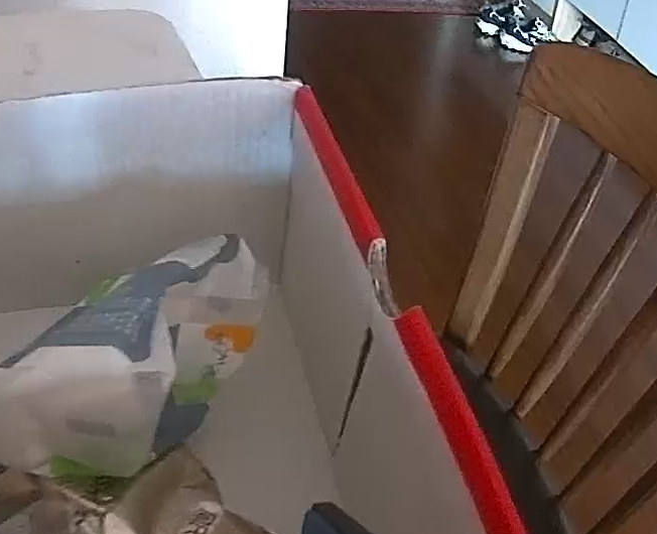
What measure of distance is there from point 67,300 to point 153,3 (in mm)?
1041

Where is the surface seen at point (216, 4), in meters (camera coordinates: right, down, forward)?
(-0.181, -0.469, 1.274)

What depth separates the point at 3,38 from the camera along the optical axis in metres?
0.52

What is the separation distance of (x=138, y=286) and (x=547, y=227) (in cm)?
162.6

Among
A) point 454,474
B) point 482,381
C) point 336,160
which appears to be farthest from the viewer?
point 482,381

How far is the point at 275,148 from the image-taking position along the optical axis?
0.30m

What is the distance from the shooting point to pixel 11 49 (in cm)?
50.6

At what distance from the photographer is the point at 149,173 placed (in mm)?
295

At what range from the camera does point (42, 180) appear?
0.922ft

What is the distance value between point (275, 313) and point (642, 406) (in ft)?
1.27

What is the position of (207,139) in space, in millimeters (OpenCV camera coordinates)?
(-47, -51, 292)

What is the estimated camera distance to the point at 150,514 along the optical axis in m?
0.22

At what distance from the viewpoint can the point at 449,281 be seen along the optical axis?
61.19 inches

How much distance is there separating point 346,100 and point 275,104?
1.77 m

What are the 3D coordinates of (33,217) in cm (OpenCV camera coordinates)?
(-12.0, -2.2, 29.1)

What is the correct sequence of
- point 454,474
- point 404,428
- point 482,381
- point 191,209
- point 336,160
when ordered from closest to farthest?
1. point 454,474
2. point 404,428
3. point 336,160
4. point 191,209
5. point 482,381

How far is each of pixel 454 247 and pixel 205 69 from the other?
658 mm

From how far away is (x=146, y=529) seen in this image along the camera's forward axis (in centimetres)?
21.9

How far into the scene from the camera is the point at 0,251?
0.972 ft

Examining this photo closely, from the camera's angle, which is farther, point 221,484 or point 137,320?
point 221,484

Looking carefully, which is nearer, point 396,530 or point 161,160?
point 396,530

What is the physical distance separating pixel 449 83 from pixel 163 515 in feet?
6.87

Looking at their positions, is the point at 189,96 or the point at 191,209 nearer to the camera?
the point at 189,96
